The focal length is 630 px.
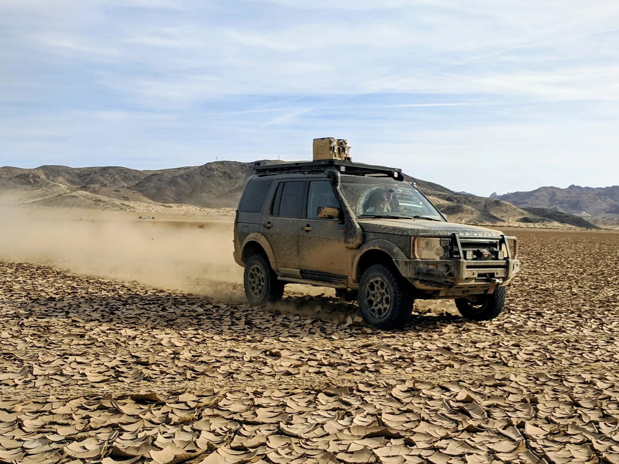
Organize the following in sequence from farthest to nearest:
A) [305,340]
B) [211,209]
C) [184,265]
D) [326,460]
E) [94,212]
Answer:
[211,209], [94,212], [184,265], [305,340], [326,460]

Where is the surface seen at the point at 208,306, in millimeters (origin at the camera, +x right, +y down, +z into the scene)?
(-1669, 1229, 10429)

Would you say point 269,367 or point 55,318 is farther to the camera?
point 55,318

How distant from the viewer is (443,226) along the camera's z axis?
27.6ft

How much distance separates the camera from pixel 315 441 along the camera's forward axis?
4613 millimetres

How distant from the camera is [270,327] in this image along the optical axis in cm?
867

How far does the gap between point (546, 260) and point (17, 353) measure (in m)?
18.0

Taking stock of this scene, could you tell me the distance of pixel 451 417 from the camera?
5.07m

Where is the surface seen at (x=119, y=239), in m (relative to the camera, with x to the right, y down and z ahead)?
(-7.73, 0.32, 25.75)

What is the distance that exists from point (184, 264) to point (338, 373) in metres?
11.8

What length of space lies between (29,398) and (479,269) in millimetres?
5517

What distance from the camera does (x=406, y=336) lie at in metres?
8.02

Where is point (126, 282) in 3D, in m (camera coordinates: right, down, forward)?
(-3.86, 1.08, 13.33)

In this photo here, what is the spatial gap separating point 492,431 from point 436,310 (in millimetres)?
5483

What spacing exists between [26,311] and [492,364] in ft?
22.7

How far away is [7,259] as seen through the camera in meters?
17.8

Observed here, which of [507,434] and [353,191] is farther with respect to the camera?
[353,191]

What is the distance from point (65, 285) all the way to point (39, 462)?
29.3 feet

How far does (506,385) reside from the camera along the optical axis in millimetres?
5953

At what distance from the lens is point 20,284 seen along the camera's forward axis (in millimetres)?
12573

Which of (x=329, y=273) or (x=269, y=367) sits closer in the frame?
(x=269, y=367)

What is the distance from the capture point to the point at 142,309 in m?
9.99

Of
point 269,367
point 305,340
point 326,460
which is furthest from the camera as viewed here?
point 305,340
